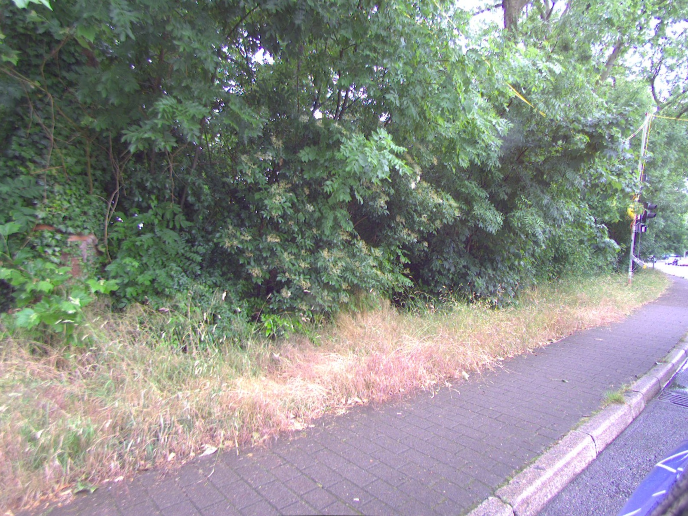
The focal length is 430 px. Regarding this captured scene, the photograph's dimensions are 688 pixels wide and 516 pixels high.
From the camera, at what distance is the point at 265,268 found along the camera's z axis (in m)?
4.86

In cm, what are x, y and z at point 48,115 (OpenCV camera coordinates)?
(-269, -125, 377)

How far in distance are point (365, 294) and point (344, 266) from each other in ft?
4.75

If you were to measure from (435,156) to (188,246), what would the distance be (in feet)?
10.5

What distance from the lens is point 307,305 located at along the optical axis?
5725mm

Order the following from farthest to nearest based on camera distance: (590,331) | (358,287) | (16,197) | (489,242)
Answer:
(489,242), (590,331), (358,287), (16,197)

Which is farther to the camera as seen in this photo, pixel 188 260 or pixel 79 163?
pixel 188 260

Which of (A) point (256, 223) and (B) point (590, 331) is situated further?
(B) point (590, 331)

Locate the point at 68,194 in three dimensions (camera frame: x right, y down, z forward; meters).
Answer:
(-2.54, -0.56, 3.84)

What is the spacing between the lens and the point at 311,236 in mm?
5104

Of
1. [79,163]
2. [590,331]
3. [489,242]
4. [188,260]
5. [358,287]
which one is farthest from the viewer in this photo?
[489,242]

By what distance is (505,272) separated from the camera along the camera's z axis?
970cm

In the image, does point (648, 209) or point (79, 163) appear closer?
point (79, 163)

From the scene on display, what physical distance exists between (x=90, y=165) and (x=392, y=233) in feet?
12.3

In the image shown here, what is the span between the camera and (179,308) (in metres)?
4.13

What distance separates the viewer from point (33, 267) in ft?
11.2

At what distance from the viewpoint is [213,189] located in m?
4.63

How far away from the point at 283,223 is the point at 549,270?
8.87 meters

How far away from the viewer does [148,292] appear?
14.0 feet

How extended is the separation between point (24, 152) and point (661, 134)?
18613 millimetres

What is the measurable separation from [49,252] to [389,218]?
169 inches

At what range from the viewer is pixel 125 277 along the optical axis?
401cm

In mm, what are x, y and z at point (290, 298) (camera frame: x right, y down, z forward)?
(-623, 448, 4920)
